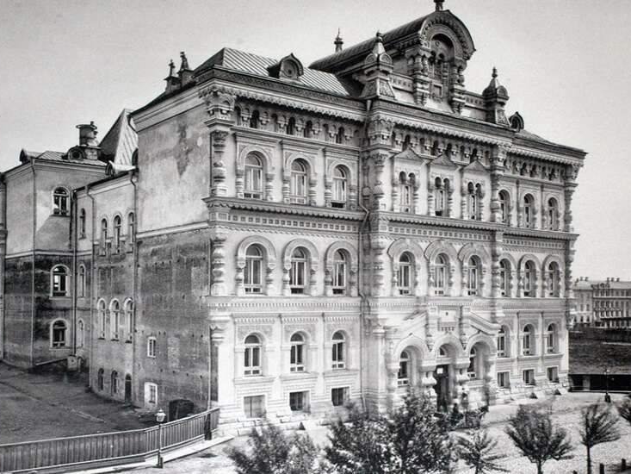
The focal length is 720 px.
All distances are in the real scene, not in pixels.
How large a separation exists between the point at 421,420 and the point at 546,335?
2605 centimetres

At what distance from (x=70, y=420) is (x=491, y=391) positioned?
2058 centimetres

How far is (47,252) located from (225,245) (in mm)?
21570

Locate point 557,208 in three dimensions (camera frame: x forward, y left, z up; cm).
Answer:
(4352, -1436, 166)

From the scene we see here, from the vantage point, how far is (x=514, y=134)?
39434 millimetres

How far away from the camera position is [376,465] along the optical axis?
17.1m

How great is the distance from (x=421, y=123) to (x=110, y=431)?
19.5 metres

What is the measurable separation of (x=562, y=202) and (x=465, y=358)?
13.5 metres

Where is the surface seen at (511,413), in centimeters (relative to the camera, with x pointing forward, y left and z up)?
(3523, -945, -848)

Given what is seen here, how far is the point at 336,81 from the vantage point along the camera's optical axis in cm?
3427

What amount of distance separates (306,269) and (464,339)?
953 cm

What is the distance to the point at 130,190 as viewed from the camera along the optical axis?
1423 inches

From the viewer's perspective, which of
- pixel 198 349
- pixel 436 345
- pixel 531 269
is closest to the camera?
pixel 198 349

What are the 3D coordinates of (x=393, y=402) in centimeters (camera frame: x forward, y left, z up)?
(3229, -347, -735)

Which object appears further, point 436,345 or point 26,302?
point 26,302

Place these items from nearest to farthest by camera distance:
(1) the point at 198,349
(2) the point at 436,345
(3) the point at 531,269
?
(1) the point at 198,349 < (2) the point at 436,345 < (3) the point at 531,269

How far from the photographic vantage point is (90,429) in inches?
1175

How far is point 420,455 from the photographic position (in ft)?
58.2

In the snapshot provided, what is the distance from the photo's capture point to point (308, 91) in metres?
30.8

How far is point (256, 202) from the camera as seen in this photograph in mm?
29126

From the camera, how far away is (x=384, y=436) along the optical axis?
17.9m

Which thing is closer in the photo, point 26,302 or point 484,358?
point 484,358
